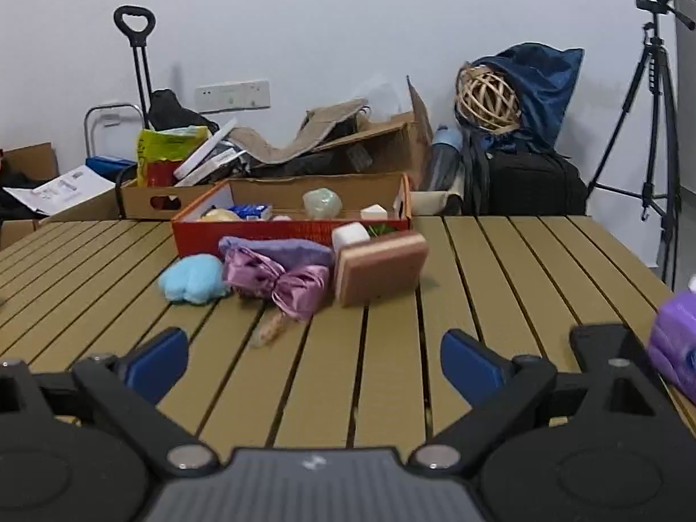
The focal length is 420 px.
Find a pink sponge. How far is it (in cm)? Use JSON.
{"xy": [379, 267], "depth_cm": 43.0}
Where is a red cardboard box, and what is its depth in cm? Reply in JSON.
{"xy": [258, 231], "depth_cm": 53.7}
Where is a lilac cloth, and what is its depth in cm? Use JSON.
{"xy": [281, 249], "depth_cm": 46.9}
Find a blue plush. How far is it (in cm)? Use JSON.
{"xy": [195, 276], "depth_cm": 48.0}
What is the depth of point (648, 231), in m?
1.144
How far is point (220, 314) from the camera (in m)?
0.458
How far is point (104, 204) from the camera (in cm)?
103.0
